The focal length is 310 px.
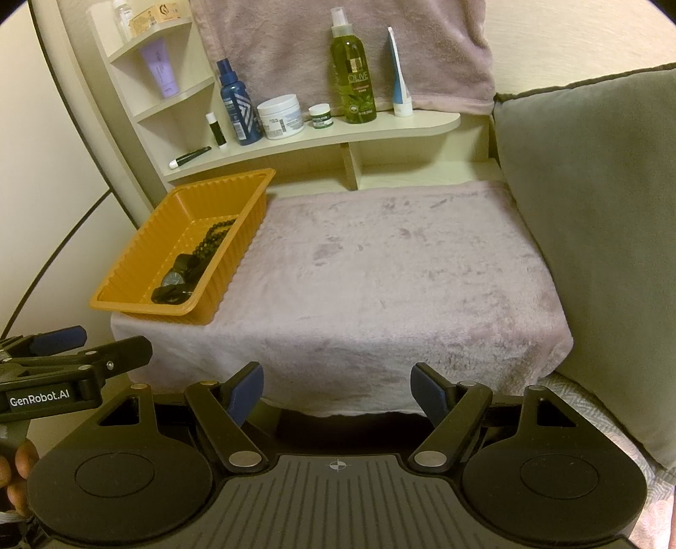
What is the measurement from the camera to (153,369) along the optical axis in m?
0.399

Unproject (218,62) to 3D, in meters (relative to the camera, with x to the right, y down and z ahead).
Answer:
(-0.173, -0.335, 0.356)

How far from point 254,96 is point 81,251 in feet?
1.594

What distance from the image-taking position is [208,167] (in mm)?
455

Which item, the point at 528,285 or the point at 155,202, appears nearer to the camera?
the point at 528,285

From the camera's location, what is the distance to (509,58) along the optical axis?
1.055 feet

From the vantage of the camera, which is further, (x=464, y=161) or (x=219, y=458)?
(x=464, y=161)

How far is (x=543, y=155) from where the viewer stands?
0.261 m

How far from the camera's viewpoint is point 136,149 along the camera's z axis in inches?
21.45

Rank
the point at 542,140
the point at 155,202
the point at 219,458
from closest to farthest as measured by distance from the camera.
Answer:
the point at 219,458
the point at 542,140
the point at 155,202

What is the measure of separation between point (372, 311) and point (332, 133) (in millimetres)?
260

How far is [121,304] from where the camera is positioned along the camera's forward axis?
13.08 inches

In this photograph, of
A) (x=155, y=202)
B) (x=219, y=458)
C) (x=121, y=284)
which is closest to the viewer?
(x=219, y=458)

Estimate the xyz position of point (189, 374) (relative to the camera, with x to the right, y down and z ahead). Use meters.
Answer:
(-0.196, 0.117, 0.383)

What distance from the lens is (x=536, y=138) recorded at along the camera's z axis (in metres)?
0.268

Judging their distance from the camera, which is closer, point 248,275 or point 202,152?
point 248,275

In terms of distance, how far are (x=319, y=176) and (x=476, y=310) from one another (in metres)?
0.360

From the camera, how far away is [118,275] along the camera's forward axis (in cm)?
40.3

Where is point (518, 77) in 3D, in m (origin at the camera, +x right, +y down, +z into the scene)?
(0.284, -0.324, 0.342)

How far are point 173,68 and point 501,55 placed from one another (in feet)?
1.734

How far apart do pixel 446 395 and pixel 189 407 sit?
0.075 metres

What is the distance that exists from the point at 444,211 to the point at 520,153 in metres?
0.127

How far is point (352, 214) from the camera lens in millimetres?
411
